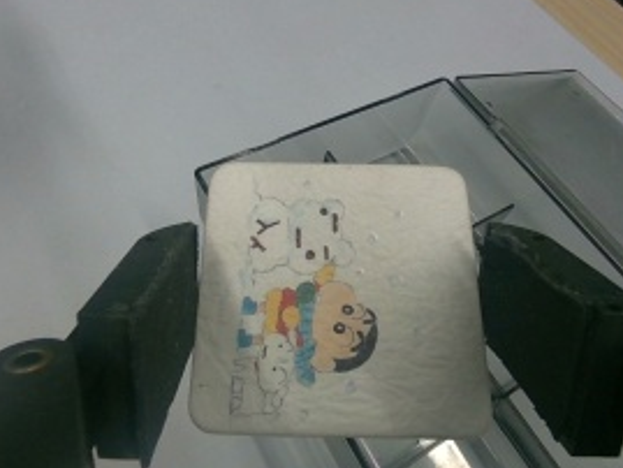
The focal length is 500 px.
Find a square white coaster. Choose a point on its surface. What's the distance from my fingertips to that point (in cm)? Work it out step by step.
Where the fingertips would meet: at (334, 267), depth ≈ 11.2 cm
Square white coaster: at (339, 346), depth ≈ 8.6 cm
Forward = object depth - fingertip depth = 8.6 - 11.2 = -2.6 cm
Right of the fingertips ≈ -0.1 cm
Down from the fingertips ≈ 1.2 cm
Straight-line distance = √(forward² + right² + down²) = √((-2.6)² + (-0.1)² + 1.2²) = 2.9 cm
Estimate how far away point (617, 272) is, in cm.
18.6
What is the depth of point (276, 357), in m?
0.085
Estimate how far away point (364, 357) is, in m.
0.085
